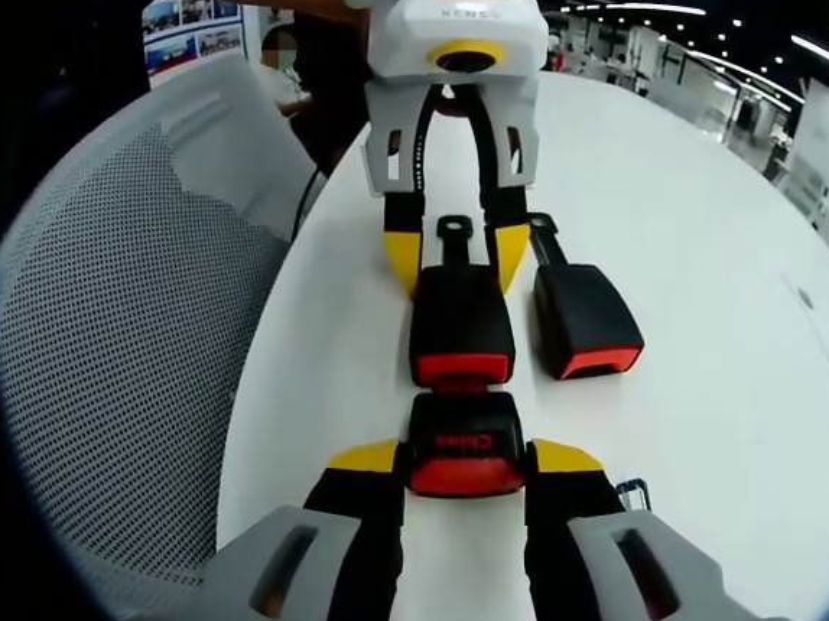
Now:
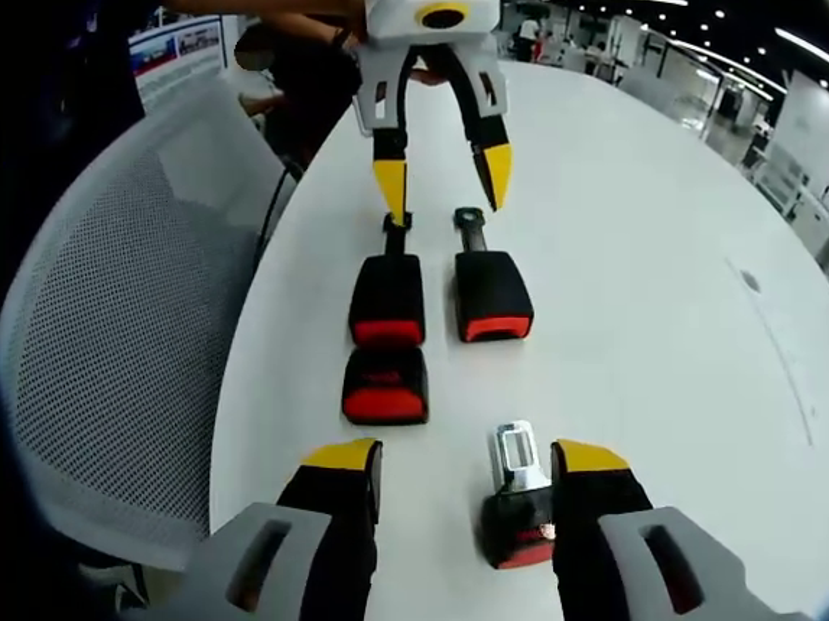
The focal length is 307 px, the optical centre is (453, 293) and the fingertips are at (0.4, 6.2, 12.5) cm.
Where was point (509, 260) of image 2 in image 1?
[601, 276]
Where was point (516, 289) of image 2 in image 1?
[619, 313]
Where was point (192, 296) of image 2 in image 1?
[203, 301]
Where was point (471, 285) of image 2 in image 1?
[568, 307]
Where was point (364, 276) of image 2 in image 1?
[424, 294]
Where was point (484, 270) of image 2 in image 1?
[578, 289]
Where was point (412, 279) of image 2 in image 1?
[491, 298]
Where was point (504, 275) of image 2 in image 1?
[601, 295]
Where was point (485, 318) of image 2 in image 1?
[588, 351]
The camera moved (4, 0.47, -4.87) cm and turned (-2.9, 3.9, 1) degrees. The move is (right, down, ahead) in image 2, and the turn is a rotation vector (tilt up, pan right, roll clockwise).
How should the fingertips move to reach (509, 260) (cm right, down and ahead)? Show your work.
Match in image 1: (601, 276)
Lens distortion: too large to triangulate
Depth by eye ≈ 23.7 cm
Right of the camera = (x - centre x) × depth / focal length = (509 - 453) × 23.7 / 307 = 4.3 cm
Down from the camera = (y - centre y) × depth / focal length = (260 - 293) × 23.7 / 307 = -2.5 cm
Offset = (right, down, depth) - fingertips = (4.3, -2.5, 23.7) - (0.4, 6.2, 12.5) = (3.9, -8.7, 11.2) cm
Between the fingers? no
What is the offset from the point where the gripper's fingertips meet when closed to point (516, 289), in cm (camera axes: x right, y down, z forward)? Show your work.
Match in image 1: (619, 313)
Lens distortion: too large to triangulate
Depth by eye ≈ 21.5 cm
Right of the camera = (x - centre x) × depth / focal length = (516 - 453) × 21.5 / 307 = 4.4 cm
Down from the camera = (y - centre y) × depth / focal length = (289 - 293) × 21.5 / 307 = -0.3 cm
Offset = (right, down, depth) - fingertips = (4.4, -0.3, 21.5) - (0.4, 6.2, 12.5) = (4.0, -6.5, 9.0) cm
Between the fingers? no
